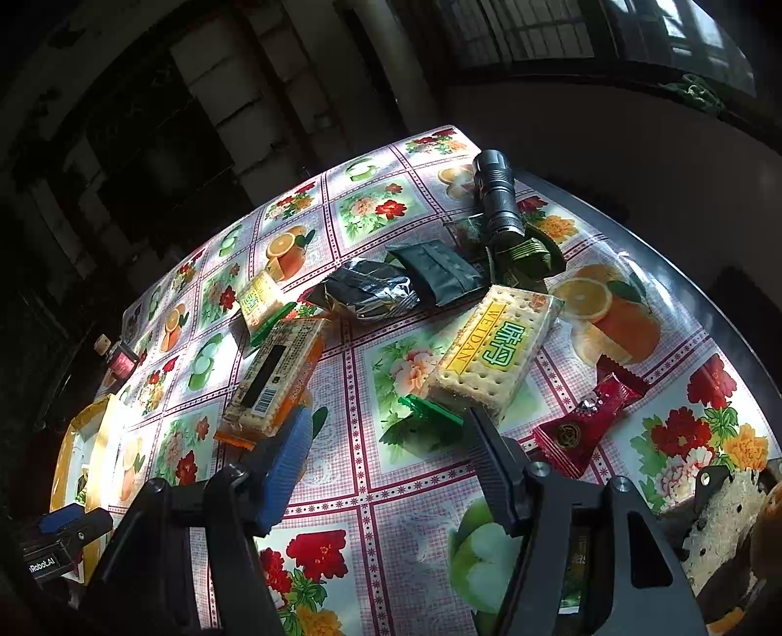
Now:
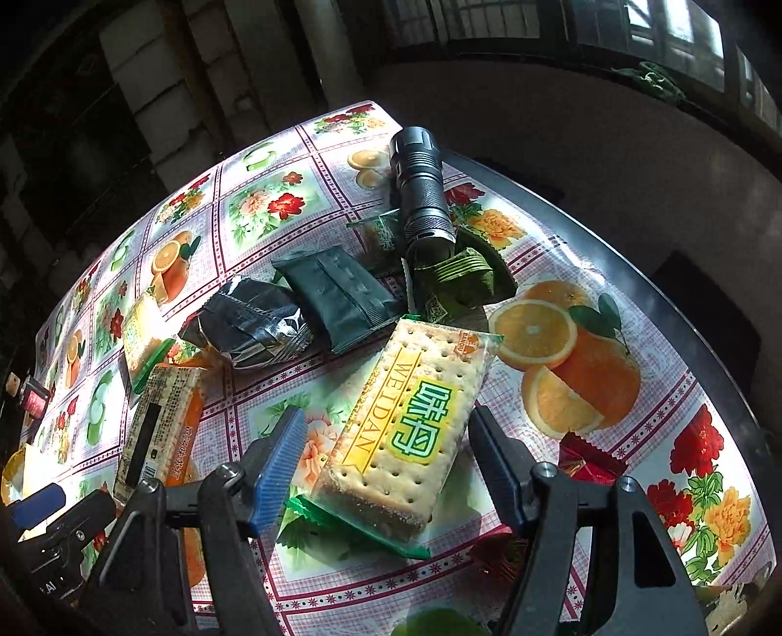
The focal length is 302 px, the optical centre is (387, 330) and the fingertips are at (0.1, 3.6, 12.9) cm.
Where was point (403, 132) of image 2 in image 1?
[482, 154]
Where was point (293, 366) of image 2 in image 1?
[403, 319]
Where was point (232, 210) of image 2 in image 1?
[343, 211]
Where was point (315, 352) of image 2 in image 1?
[420, 310]
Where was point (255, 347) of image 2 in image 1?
[376, 302]
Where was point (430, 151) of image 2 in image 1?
[505, 170]
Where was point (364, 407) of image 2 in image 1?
[465, 335]
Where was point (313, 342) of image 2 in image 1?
[418, 303]
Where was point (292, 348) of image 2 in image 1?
[403, 306]
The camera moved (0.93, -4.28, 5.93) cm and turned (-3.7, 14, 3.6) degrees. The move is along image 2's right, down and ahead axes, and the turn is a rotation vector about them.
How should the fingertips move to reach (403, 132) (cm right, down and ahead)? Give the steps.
In image 1: (482, 154)
Lens distortion: too large to triangulate
Estimated depth ≈ 22.9 cm
Right of the camera ≈ 1.4 cm
Down from the camera ≈ -17.8 cm
Offset = (right, down, depth) - fingertips = (1.4, -17.8, 22.9) - (0.1, 3.6, 12.9) = (1.3, -21.4, 10.0) cm
If I closed now, would that point be between the fingertips? no
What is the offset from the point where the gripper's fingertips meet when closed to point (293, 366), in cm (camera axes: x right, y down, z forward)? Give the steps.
In image 1: (403, 319)
Lens distortion: small
With the camera's turn undone = (403, 319) rotated by (3.7, -14, -3.6) degrees = (327, 300)
Shift in y = 300 - 366 = -66 px
Pixels from centre = 300 - 330 = -30 px
Depth = (focal length * move down - pixels from centre * move ahead) / shift = (302 * (-4.28) - (-30) * 5.93) / (-66) = (-1292.56 - (-177.9)) / (-66) = -1114.66 / (-66) = 16.9 cm
Right of the camera ≈ -5.4 cm
Down from the camera ≈ 2.0 cm
Offset = (right, down, depth) - fingertips = (-5.4, 2.0, 16.9) - (0.1, 3.6, 12.9) = (-5.5, -1.6, 4.0) cm
If I closed now, would that point be between the fingertips? no
